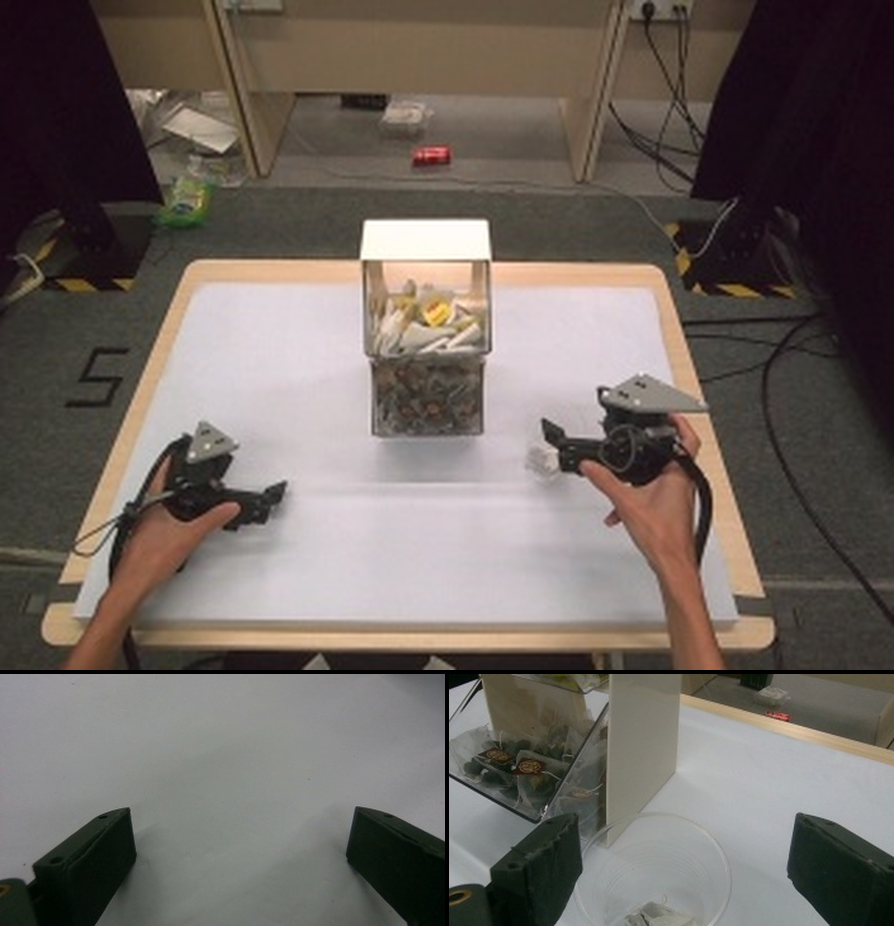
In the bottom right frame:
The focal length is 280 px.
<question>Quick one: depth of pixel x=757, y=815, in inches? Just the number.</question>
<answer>10.8</answer>
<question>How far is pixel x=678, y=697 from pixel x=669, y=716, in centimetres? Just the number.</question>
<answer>1.8</answer>
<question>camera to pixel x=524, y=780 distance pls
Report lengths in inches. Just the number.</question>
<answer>8.0</answer>
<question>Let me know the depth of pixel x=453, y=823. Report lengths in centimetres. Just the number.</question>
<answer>25.4</answer>
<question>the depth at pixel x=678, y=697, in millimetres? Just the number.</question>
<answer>251</answer>
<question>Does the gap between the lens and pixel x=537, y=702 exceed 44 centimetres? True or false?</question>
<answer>False</answer>
